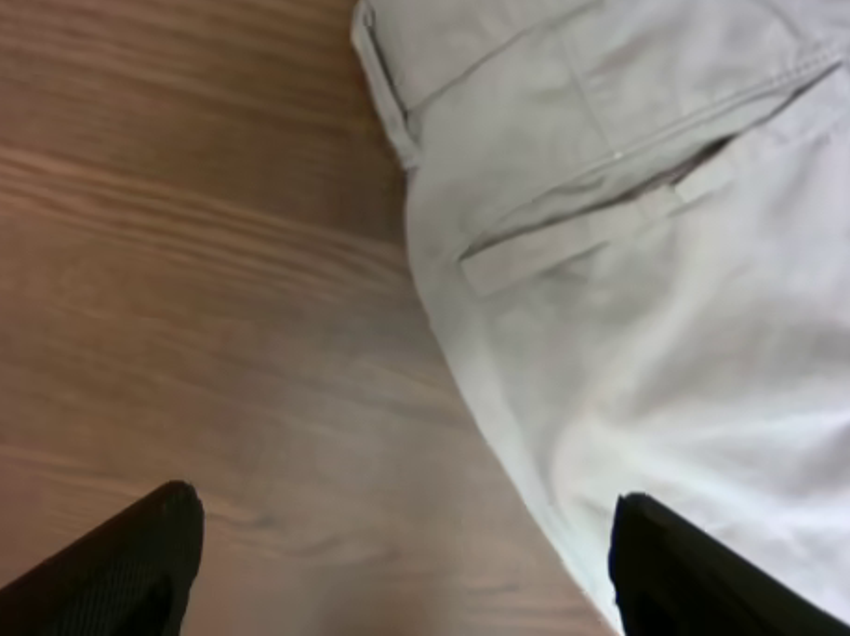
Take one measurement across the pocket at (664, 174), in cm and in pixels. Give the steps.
Real span ~ 2.6 cm
Edge pixels: (652, 149), (682, 211)
Apparent span = sqrt((682 - 652)**2 + (211 - 149)**2) = 69 px
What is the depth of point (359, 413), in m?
0.28
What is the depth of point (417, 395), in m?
0.27
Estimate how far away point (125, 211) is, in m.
0.26
